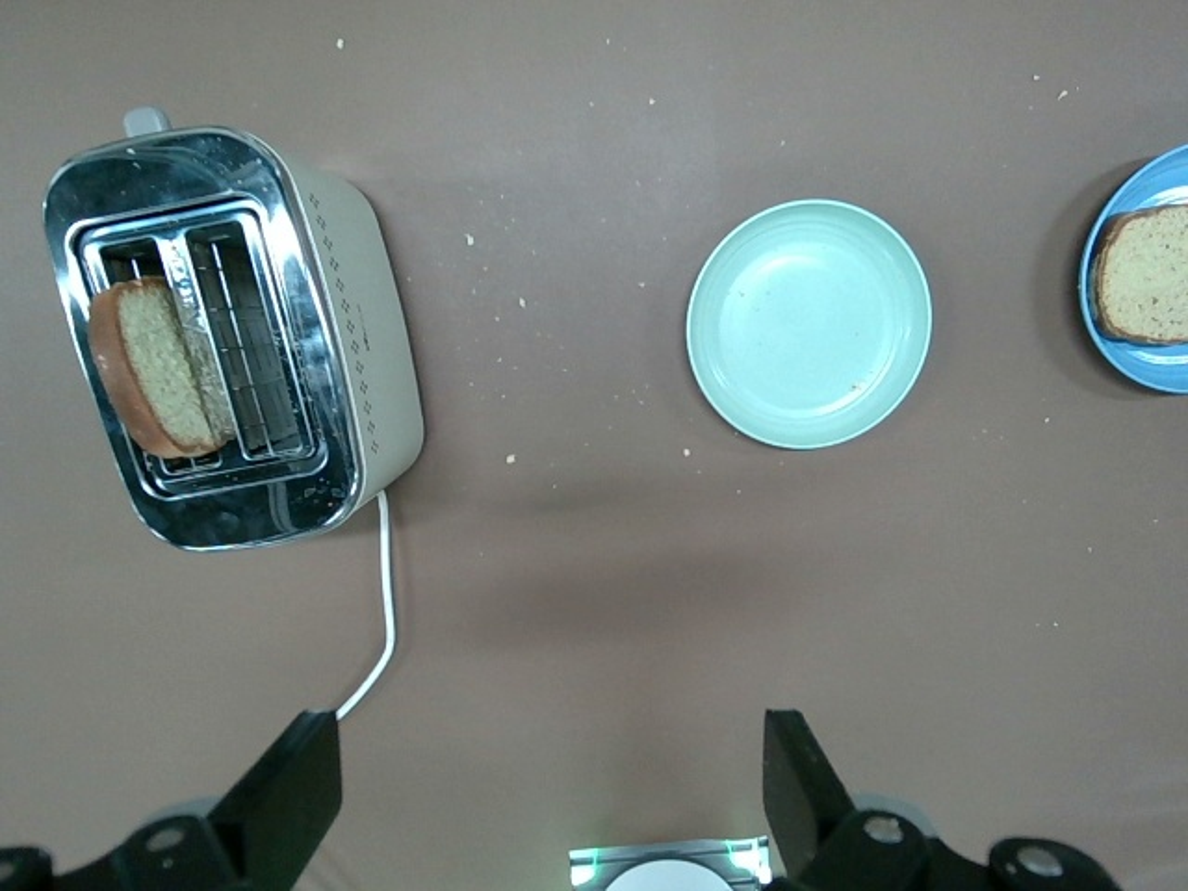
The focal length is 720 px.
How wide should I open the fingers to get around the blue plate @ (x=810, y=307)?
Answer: Approx. 19.8 cm.
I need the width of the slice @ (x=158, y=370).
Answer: Approx. 6.3 cm.
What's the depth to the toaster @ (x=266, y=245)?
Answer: Approx. 41.3 cm.
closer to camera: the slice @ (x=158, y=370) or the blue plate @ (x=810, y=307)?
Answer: The slice.
